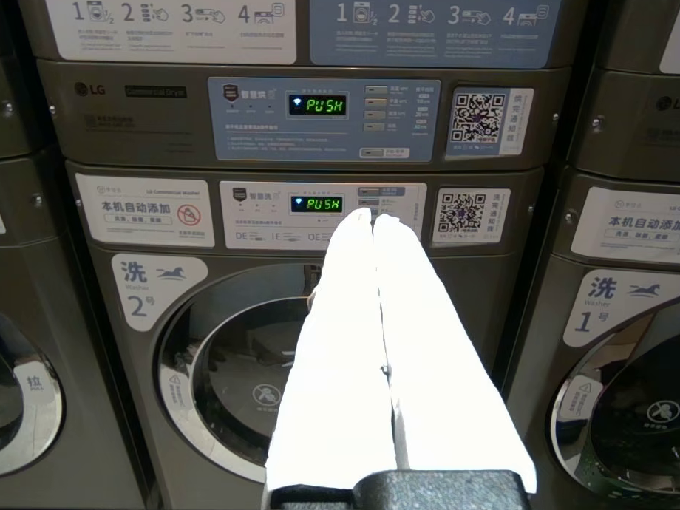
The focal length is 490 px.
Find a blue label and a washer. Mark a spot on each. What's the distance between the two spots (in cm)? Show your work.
Blue label: at (381, 28), depth ≈ 55.1 cm
Washer: at (654, 386), depth ≈ 82.7 cm
Gap in the image plane ≈ 68.6 cm
Depth gap = 82.7 − 55.1 = 27.6 cm
Distance = √(gap in the image plane² + depth gap²) = √(68.6² + 27.6²) = 73.9 cm
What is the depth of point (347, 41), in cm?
55.7
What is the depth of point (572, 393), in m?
0.838
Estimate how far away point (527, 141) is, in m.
0.636
